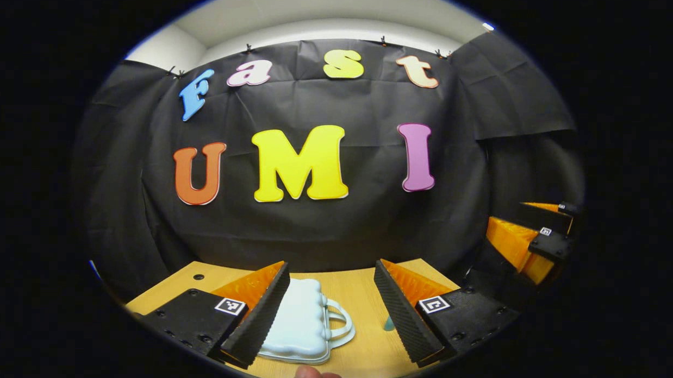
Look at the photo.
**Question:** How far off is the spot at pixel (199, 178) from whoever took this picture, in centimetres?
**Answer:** 52.0

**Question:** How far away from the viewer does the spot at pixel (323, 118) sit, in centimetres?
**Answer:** 53.5

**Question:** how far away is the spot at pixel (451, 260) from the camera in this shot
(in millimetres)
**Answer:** 591

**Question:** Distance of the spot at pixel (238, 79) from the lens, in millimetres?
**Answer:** 508

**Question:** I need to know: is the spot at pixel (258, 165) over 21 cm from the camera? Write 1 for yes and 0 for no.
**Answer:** 1

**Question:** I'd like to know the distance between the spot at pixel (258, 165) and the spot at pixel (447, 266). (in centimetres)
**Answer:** 91.6

